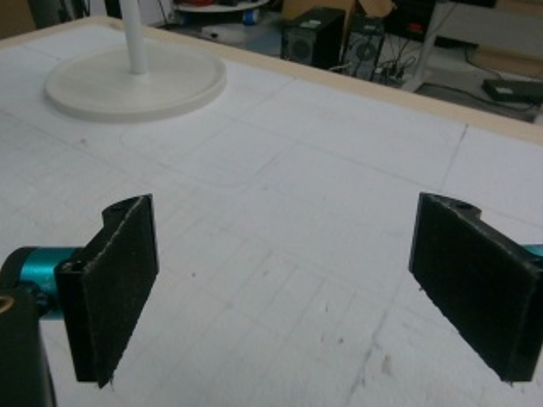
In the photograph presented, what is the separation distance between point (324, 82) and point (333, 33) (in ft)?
5.060

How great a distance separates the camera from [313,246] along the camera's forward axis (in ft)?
0.826

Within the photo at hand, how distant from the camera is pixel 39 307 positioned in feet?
0.229

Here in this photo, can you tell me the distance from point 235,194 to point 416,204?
0.140m

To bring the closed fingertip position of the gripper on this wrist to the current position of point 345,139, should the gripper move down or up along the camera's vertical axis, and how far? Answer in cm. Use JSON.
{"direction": "up", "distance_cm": 6.7}

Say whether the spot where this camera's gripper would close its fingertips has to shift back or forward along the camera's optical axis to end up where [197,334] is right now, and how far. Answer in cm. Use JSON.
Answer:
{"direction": "forward", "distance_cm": 8.5}

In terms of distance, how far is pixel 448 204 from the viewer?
3.68 inches

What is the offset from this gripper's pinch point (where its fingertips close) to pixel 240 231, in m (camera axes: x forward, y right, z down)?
(0.145, -0.023, 0.013)

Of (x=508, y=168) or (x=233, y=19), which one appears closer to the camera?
(x=508, y=168)

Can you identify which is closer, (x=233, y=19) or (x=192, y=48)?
(x=192, y=48)

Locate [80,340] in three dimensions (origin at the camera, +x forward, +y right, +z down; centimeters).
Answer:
(6.5, -3.5, 2.5)

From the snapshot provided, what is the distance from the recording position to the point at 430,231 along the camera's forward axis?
0.100 m

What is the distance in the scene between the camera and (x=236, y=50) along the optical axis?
561mm

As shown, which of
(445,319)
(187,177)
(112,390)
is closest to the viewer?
(112,390)

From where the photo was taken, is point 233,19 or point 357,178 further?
point 233,19

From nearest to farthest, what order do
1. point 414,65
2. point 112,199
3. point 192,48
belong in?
1. point 112,199
2. point 192,48
3. point 414,65

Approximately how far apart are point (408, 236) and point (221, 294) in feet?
0.448

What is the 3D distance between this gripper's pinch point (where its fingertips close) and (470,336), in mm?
57

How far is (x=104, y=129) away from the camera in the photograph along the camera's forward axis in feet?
1.146

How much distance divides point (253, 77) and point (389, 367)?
37.1 centimetres

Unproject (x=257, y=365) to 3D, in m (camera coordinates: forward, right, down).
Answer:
(0.187, -0.008, 0.083)

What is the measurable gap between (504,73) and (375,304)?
2.561 meters

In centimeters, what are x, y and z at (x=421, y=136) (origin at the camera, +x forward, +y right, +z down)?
(36.9, 14.5, -6.5)

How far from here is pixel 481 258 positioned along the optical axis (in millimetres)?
81

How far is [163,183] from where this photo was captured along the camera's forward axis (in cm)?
29.2

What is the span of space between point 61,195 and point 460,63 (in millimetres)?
2617

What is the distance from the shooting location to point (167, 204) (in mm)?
274
